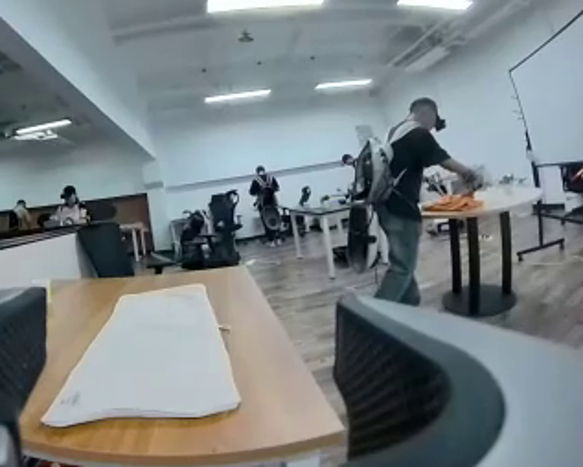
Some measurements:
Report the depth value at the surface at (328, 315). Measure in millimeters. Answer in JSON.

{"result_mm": 2414}

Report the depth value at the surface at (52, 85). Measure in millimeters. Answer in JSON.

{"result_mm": 1323}

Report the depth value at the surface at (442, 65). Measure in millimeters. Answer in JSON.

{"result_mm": 4712}

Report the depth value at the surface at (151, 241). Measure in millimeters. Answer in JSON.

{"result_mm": 5113}

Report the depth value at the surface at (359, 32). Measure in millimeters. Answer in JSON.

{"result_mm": 4036}

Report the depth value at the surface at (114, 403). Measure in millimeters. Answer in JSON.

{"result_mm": 383}

